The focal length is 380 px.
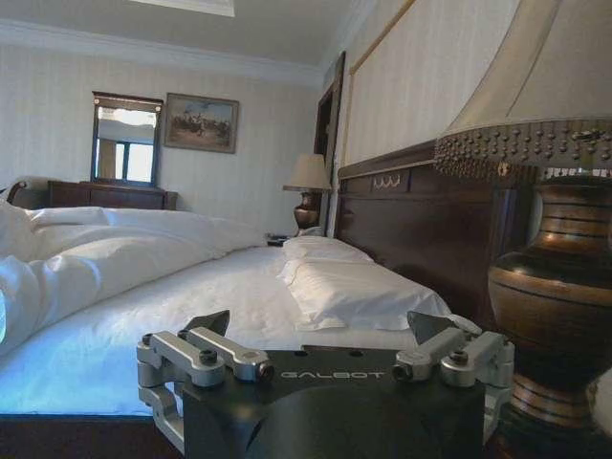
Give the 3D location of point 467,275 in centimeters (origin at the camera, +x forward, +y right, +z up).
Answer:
(111.3, 49.3, -13.1)

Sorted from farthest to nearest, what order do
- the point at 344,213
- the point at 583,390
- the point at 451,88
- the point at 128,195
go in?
1. the point at 128,195
2. the point at 344,213
3. the point at 451,88
4. the point at 583,390

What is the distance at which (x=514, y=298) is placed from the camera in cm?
54.3

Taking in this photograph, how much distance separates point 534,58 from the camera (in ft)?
1.525

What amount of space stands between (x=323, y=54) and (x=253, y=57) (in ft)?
2.721

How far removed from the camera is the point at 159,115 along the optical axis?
4195 mm

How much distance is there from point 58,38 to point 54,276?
14.122 ft

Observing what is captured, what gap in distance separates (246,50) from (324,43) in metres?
0.906

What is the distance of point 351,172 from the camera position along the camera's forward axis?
2458 mm

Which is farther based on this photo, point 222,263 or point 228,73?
point 228,73

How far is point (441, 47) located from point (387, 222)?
2.555 ft

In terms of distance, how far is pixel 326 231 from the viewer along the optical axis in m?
3.309

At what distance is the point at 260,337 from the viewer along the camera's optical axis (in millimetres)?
941

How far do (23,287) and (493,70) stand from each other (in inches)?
38.79

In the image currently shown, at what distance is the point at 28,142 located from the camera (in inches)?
160.04

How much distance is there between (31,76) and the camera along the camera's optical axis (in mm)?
4006

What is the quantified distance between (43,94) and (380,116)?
3847 mm

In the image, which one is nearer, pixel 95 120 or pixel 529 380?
pixel 529 380

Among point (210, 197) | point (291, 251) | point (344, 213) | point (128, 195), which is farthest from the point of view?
point (210, 197)

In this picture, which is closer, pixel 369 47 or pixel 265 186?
pixel 369 47

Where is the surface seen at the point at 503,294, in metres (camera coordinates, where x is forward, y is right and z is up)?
(0.563, 0.305, -0.094)

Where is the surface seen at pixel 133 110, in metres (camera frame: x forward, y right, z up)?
(4.145, -1.871, 1.353)

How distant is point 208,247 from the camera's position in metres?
1.843
